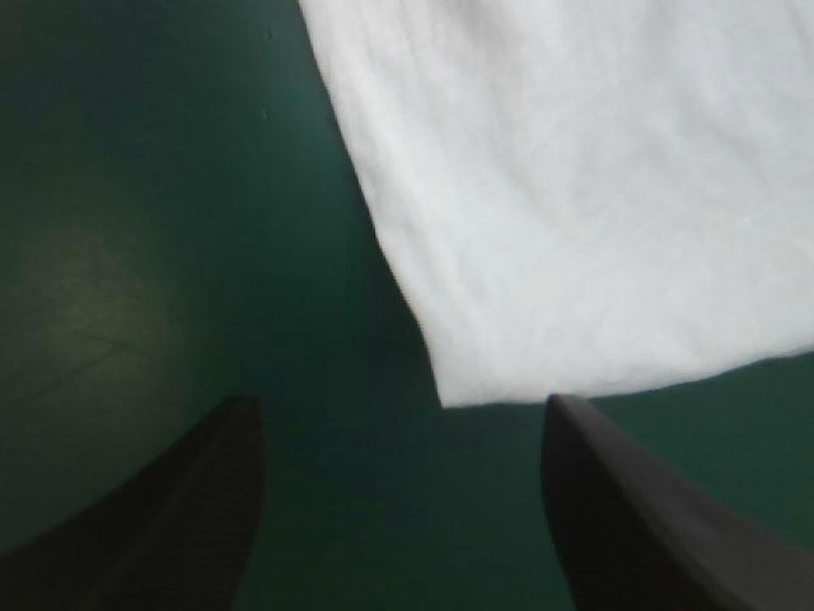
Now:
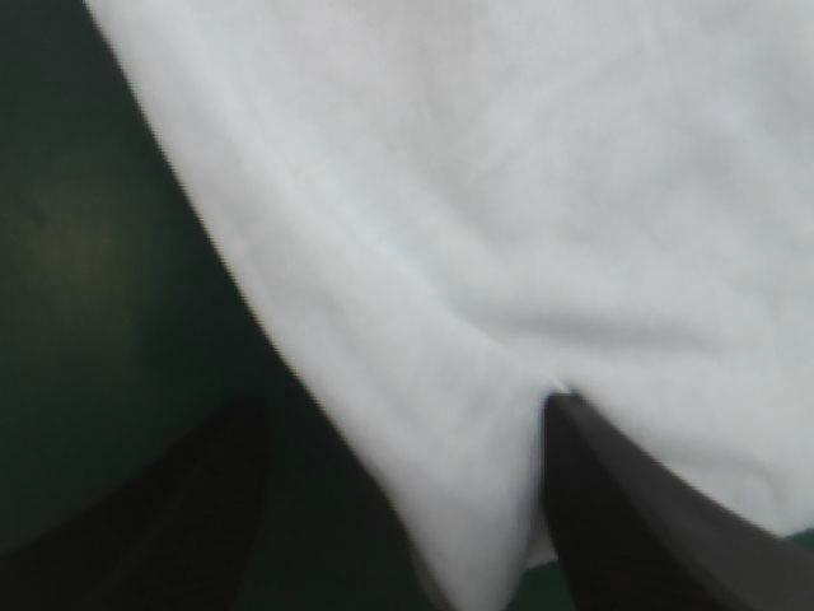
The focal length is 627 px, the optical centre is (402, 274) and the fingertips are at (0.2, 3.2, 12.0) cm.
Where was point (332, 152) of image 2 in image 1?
[442, 143]
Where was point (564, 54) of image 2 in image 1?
[569, 91]
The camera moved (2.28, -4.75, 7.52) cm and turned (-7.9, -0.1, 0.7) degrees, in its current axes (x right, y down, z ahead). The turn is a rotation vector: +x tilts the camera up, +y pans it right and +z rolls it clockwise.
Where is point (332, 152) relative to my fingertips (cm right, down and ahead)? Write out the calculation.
In image 1: (442, 143)
Lens distortion: small
Corrected for the turn = (442, 143) rotated by (7.9, 0.1, -0.7) degrees = (443, 49)
Shift in x = 443 - 332 = 111 px
Pixels from centre = 443 - 402 = 41 px
Depth = (focal length * move right - pixels from centre * move ahead) / shift = (627 * 2.28 - 41 * 7.52) / 111 = (1429.56 - 308.32) / 111 = 1121.24 / 111 = 10.1 cm
Right of the camera = (x - centre x) * depth / focal length = (332 - 402) * 10.1 / 627 = -1.1 cm
Down from the camera = (y - centre y) * depth / focal length = (152 - 274) * 10.1 / 627 = -2.0 cm
From the fingertips = (right, down, depth) - fingertips = (-1.1, -2.0, 10.1) - (0.2, 3.2, 12.0) = (-1.3, -5.2, -1.9) cm
Between the fingers? no
